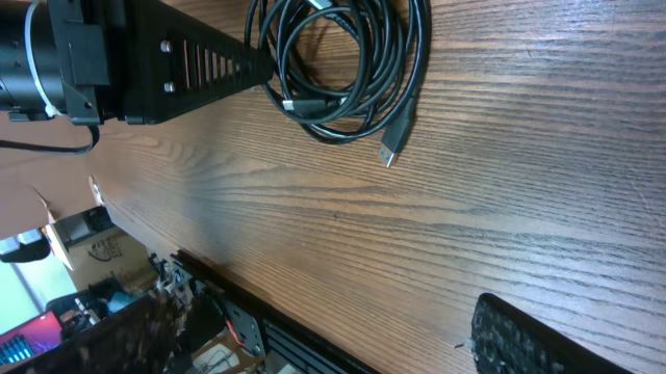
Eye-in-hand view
Judging by depth only, is pixel column 541, row 68 nearer to the viewer than pixel column 191, row 151? (yes/no)
yes
Judging by depth only, is pixel column 366, row 118 nearer to the viewer than pixel column 131, row 198? (yes/no)
yes
Judging by depth only, is pixel column 237, row 275 nearer to the viewer than pixel column 248, row 99? (yes/no)
no
Let me know the depth of pixel column 201, row 96.
That's 0.197 m.
What is the Euclidean distance between pixel column 191, row 151 and pixel column 541, row 68?
About 0.372 m.
If I drew a straight line from pixel column 366, row 118 to pixel column 237, row 275, how long would it be?
It's about 0.329 m.
Can you estimate how far pixel column 248, row 99 is from pixel column 201, row 96?
I get 0.113 m.
